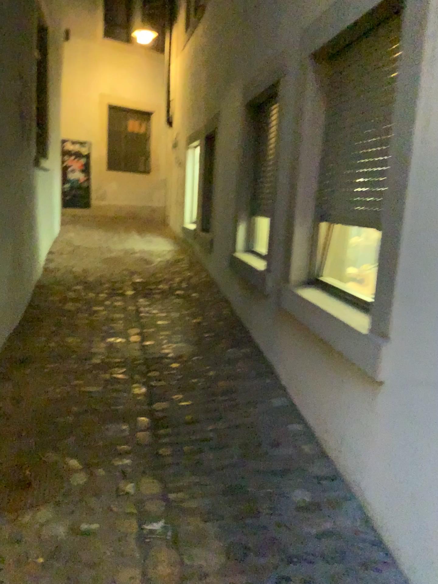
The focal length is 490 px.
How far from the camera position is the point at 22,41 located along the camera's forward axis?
3633mm

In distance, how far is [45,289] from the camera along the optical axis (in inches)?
172

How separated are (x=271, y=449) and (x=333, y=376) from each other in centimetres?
45

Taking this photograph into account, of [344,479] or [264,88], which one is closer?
[344,479]

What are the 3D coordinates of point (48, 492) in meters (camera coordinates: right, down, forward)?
(-0.63, 0.76, 1.79)

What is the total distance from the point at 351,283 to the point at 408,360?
2.18 ft

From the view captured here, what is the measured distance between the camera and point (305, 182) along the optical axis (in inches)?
101

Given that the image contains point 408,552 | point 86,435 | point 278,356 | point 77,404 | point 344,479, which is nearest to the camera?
point 408,552

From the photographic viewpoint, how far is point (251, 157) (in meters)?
3.61

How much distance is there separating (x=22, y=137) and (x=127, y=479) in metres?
3.02

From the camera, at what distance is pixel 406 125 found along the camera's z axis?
150cm

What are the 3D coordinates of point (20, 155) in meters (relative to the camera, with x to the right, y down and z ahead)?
(-1.56, -1.03, 3.83)

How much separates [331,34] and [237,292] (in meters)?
2.02

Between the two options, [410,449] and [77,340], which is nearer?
[410,449]

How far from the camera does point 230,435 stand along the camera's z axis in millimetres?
2252

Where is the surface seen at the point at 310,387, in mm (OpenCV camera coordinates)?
(425, 472, 2240)

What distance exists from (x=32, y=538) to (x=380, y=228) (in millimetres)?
1539

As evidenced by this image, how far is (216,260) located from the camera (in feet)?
15.2

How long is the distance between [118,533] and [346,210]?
156 cm

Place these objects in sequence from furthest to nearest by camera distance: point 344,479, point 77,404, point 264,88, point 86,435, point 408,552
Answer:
1. point 264,88
2. point 77,404
3. point 86,435
4. point 344,479
5. point 408,552

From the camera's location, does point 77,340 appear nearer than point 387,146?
No

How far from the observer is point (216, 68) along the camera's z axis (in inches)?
188

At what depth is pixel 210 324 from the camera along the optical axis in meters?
3.76
